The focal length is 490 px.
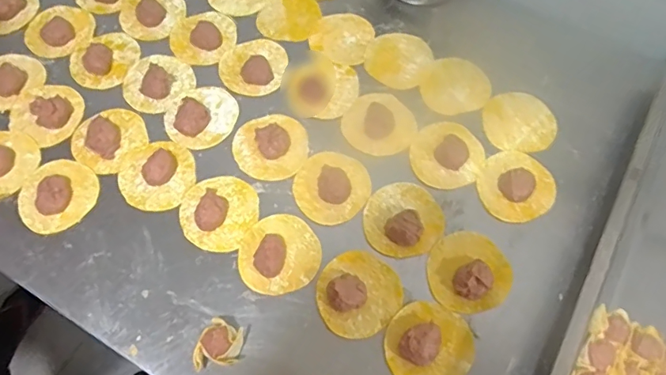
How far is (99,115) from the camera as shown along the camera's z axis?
1.821 ft

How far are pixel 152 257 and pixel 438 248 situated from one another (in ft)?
0.953

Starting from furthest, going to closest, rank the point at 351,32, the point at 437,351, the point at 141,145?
the point at 351,32, the point at 141,145, the point at 437,351

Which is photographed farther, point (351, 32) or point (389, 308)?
point (351, 32)

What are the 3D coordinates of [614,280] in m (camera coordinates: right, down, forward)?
(0.274, 0.090, 0.474)

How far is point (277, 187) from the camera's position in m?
0.528

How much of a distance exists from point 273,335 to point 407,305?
132 mm

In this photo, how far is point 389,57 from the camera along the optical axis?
599mm

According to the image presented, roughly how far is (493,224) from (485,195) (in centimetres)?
3.3

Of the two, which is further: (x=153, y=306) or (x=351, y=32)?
(x=351, y=32)

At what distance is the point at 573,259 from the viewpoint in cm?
49.2

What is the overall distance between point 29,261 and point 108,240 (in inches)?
3.02

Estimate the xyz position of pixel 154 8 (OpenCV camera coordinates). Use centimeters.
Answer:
(-22.9, -23.0, 62.8)

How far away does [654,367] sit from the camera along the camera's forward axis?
1.373 ft

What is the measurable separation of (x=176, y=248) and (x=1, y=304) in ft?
3.184

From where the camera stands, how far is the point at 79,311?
47.2cm

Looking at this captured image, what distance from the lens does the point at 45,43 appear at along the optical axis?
602mm

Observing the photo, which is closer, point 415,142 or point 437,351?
point 437,351

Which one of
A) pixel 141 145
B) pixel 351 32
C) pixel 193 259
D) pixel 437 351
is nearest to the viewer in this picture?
pixel 437 351

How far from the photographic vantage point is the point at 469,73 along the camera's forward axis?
57.9 centimetres

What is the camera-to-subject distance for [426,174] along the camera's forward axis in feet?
1.735

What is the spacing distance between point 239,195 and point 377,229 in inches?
5.98

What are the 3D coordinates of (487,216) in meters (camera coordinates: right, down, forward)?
(0.162, 0.030, 0.512)
